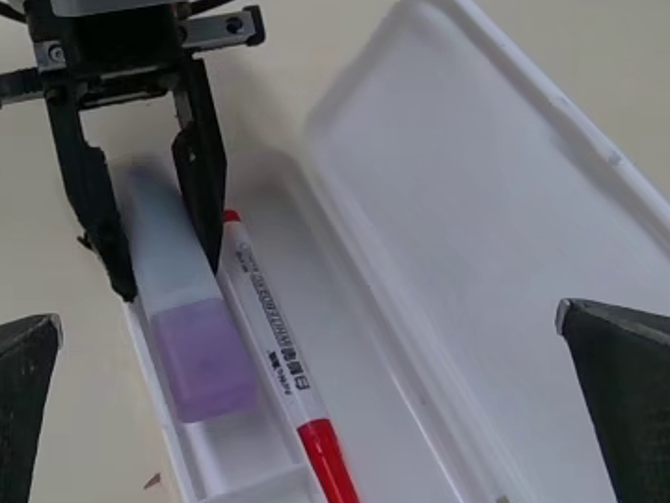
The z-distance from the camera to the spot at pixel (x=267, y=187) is 31.0cm.
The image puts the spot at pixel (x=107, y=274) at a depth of 28.3cm.
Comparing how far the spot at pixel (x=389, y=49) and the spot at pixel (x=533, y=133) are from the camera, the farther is the spot at pixel (x=389, y=49).
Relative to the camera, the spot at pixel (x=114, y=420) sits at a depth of 24.6cm.
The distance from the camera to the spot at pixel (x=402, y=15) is 28.1cm.
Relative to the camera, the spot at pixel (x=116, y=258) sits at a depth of 25.3cm.
